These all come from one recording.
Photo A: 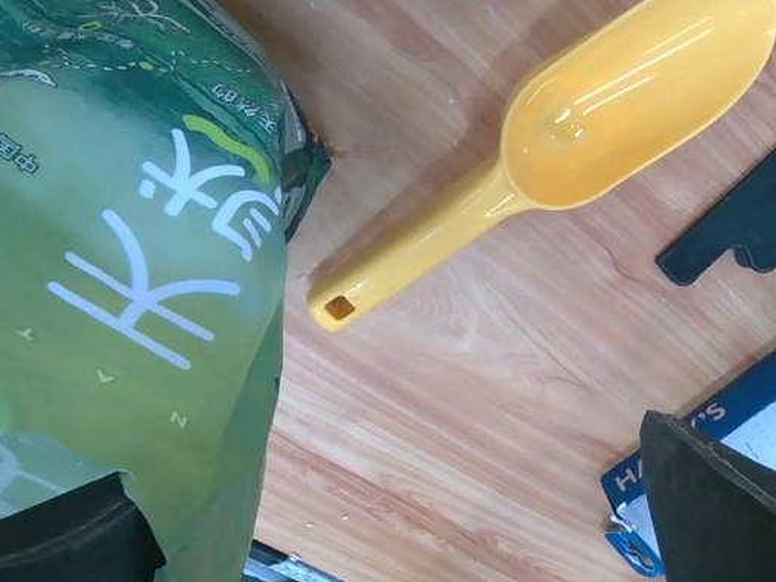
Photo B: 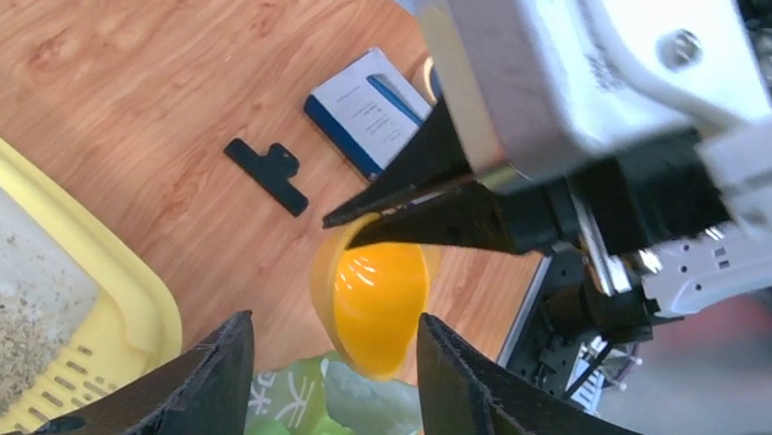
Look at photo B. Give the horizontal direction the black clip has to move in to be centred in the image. right
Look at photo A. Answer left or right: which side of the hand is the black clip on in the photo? right
